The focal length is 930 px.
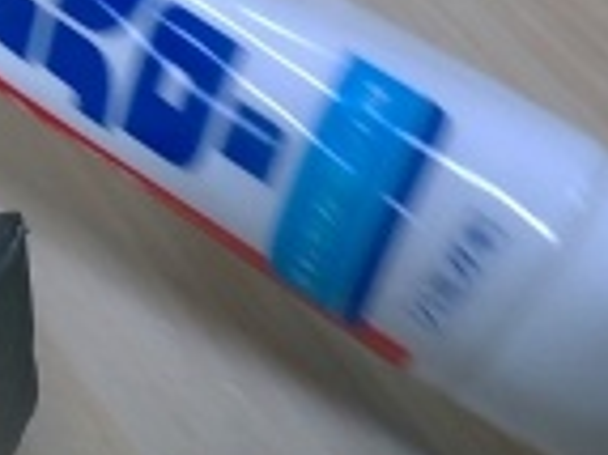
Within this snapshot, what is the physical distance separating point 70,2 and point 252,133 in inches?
1.12

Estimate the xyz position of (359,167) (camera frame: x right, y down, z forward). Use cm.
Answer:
(0.6, -0.7, 10.7)

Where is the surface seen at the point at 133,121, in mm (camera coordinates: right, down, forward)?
(-21, -13, 114)

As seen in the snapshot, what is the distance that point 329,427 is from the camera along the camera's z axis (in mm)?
137

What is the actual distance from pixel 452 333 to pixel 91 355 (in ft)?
0.189

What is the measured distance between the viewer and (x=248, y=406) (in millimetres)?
138

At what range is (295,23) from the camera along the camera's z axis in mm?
111

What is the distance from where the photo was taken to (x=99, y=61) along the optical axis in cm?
11.3

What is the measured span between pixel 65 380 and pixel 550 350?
0.232 feet

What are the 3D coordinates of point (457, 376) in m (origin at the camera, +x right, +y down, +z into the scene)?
(0.019, 0.018, 0.113)

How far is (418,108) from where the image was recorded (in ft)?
0.354

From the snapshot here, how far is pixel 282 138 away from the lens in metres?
0.109

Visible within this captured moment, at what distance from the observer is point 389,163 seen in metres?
0.107

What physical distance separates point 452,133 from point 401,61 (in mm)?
11

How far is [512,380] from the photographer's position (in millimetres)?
111

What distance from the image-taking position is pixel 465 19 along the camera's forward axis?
16.3 cm
